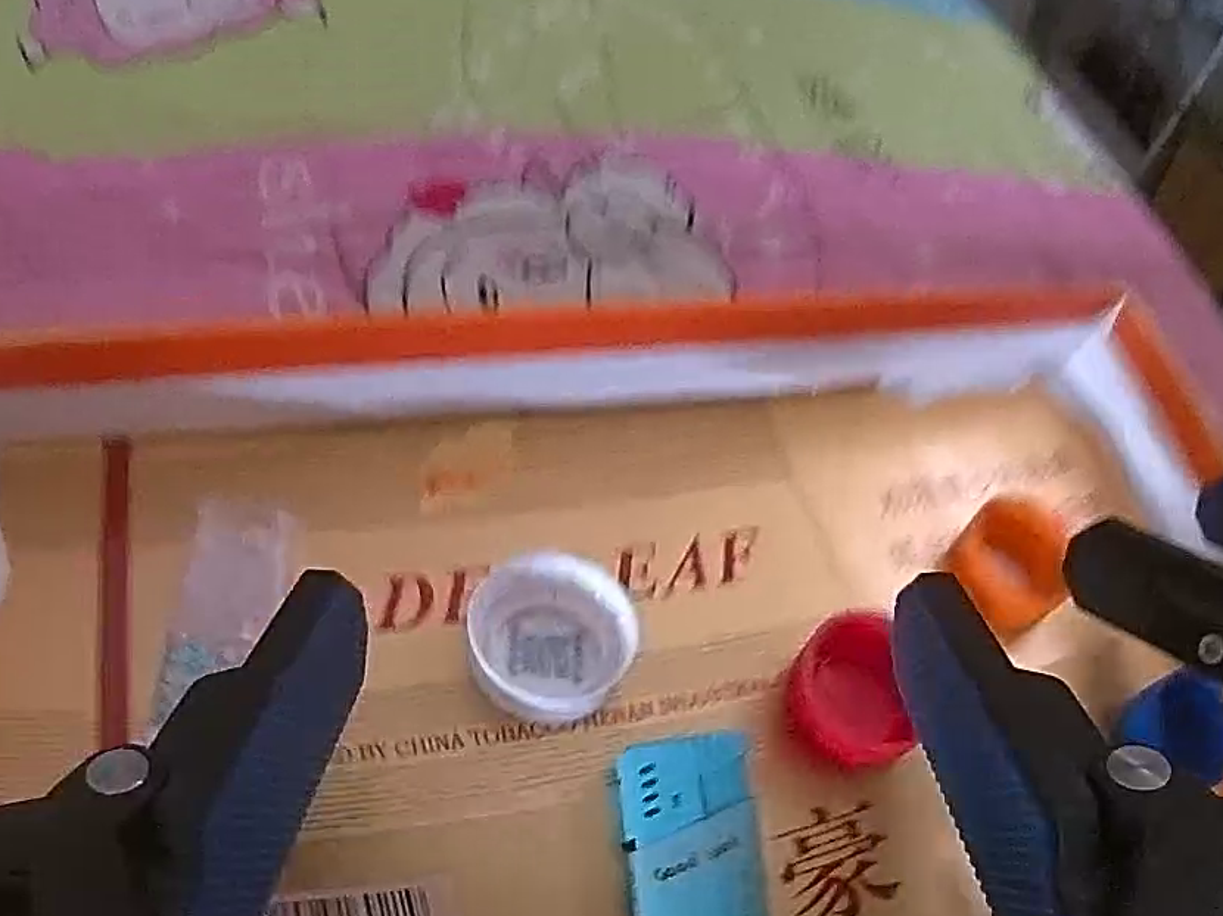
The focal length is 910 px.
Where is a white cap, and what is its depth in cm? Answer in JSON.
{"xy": [550, 622], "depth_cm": 15.9}
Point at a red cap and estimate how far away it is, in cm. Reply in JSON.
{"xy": [845, 701], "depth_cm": 16.8}
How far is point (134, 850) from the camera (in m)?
0.063
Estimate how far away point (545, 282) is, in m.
0.232
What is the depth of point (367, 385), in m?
0.179
